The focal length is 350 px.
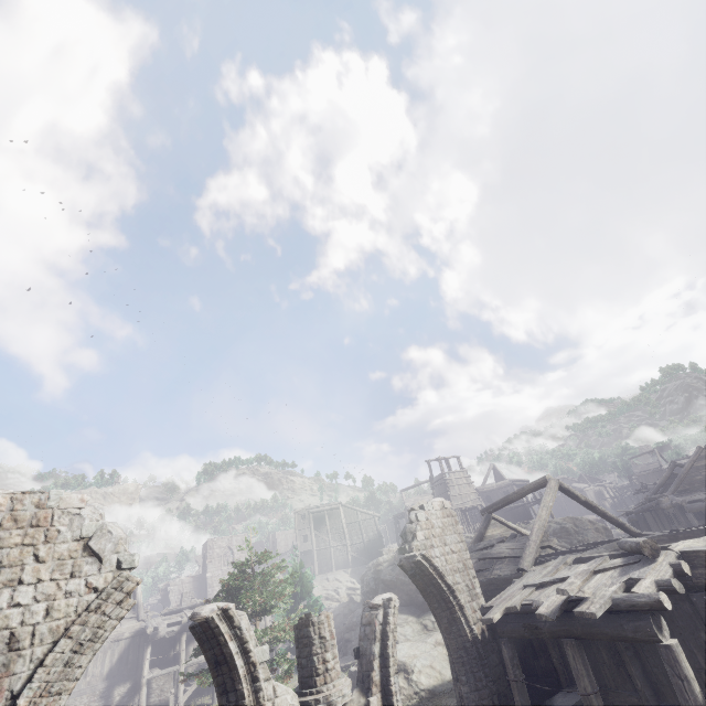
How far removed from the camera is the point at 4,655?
546cm

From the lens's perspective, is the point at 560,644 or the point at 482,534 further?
the point at 482,534

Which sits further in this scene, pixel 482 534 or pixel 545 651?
pixel 482 534

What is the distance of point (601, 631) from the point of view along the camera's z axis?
8297mm

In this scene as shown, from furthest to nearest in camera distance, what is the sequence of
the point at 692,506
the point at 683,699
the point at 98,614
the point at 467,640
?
1. the point at 692,506
2. the point at 467,640
3. the point at 683,699
4. the point at 98,614

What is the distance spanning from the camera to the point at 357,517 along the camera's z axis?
53.9 m

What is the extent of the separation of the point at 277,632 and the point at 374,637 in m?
7.42

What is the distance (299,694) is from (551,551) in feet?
57.2

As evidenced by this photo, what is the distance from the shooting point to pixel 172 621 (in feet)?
86.4

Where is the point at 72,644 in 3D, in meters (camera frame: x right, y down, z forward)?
(-4.64, 4.83, 5.84)

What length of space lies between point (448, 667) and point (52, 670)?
865 inches

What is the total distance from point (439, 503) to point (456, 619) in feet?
12.0

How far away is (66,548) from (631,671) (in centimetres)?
1384

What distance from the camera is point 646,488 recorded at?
47719mm

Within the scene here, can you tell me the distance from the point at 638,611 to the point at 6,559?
12.7 meters

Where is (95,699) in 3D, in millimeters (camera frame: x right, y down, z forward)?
(-17341, 23357, 23766)

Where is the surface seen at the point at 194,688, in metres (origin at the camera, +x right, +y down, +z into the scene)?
(-11.16, 23.68, 24.89)

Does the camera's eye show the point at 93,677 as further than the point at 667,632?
Yes

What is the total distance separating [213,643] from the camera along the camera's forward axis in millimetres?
7102

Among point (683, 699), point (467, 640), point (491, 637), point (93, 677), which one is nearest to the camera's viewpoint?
point (683, 699)

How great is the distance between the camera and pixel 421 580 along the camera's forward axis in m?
11.5

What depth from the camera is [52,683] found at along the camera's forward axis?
5.51m

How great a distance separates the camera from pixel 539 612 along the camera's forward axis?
8.67 metres
